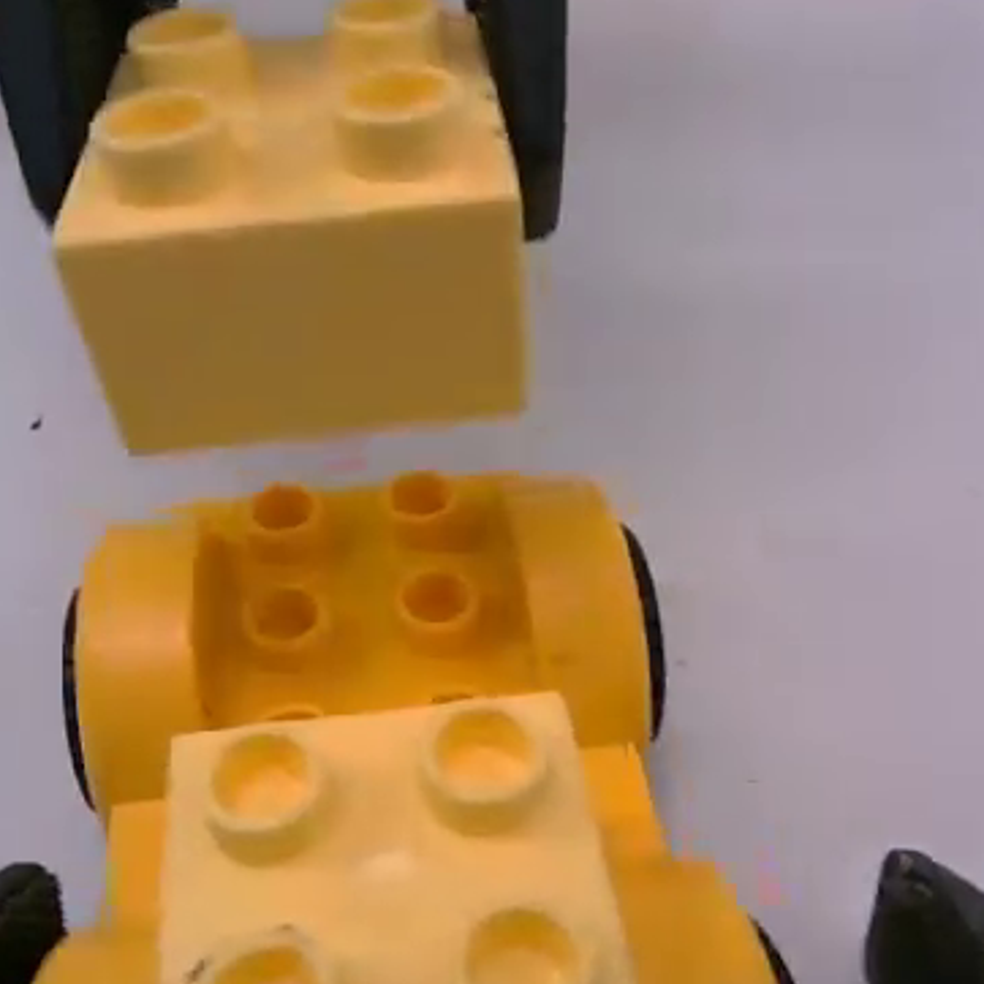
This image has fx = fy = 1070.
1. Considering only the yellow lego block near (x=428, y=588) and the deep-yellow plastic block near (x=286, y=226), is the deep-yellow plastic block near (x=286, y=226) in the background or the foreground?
the foreground
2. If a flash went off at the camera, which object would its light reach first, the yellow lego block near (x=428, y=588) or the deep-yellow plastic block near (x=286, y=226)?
the deep-yellow plastic block
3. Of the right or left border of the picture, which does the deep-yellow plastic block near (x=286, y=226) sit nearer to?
left
